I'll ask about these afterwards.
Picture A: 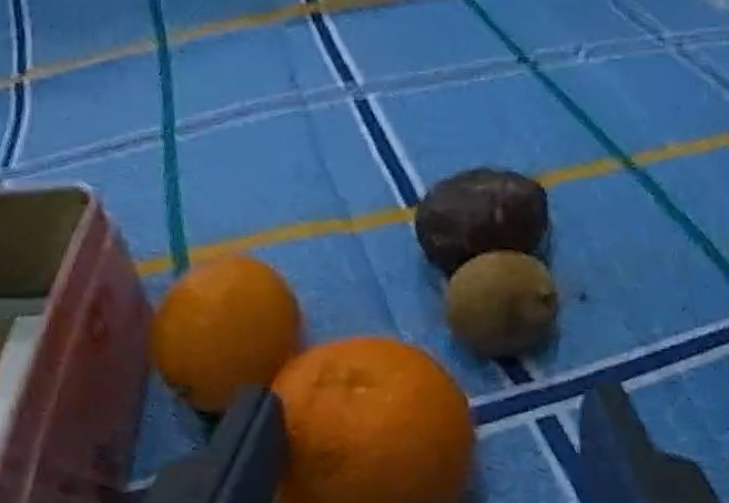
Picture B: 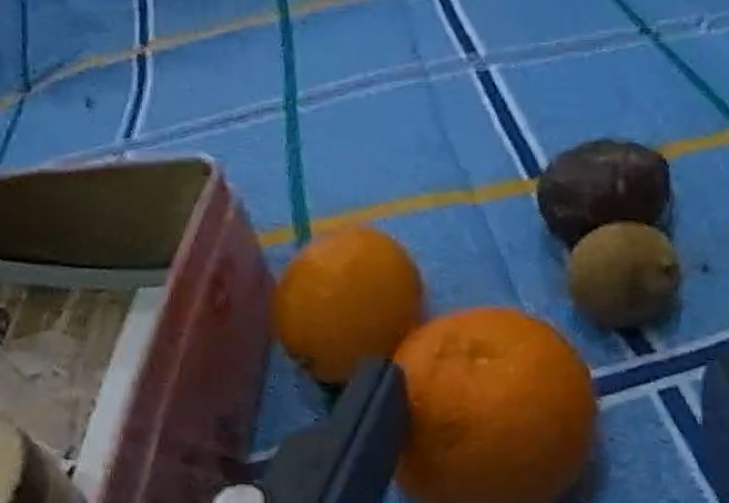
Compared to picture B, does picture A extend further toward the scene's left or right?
Right

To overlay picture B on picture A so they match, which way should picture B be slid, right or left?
Left

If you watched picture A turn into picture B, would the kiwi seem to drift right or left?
Right

